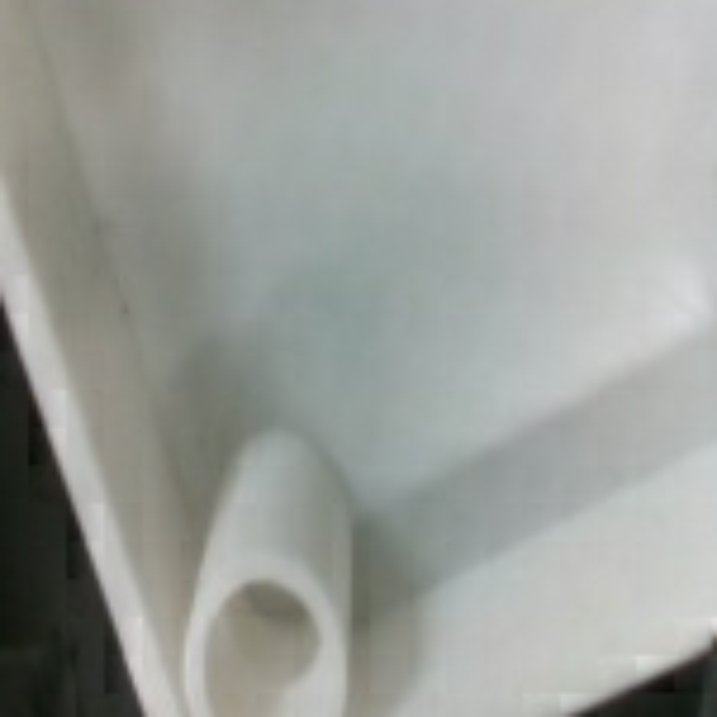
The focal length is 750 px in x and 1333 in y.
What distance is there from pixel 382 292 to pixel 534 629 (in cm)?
4.9

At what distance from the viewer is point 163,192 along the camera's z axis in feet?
0.493

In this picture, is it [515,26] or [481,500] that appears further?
[481,500]

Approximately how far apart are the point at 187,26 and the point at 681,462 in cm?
11.4

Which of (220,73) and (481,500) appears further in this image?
(481,500)

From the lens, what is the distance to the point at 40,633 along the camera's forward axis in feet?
0.596

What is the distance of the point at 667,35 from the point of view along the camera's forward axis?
0.142m

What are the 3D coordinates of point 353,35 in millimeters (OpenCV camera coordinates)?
(-1, -35, 142)

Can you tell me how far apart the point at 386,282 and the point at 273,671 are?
5.3 centimetres

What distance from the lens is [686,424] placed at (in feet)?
0.529

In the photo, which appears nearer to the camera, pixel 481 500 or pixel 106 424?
pixel 106 424

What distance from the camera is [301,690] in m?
0.157

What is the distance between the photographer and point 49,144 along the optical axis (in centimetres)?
13.8

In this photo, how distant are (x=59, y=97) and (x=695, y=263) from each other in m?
0.127

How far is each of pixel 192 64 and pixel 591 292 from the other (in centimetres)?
8.4

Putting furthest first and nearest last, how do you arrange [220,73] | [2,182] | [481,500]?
[481,500] → [220,73] → [2,182]

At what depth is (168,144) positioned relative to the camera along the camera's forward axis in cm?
14.8

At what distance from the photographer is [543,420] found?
162 mm

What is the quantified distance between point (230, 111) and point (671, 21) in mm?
85

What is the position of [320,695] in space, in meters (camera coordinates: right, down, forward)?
(-0.008, 0.038, 0.153)

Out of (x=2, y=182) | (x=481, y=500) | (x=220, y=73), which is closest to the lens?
(x=2, y=182)

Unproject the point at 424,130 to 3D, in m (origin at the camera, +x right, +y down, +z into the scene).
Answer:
(0.013, -0.025, 0.147)

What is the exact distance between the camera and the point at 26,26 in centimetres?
13.7
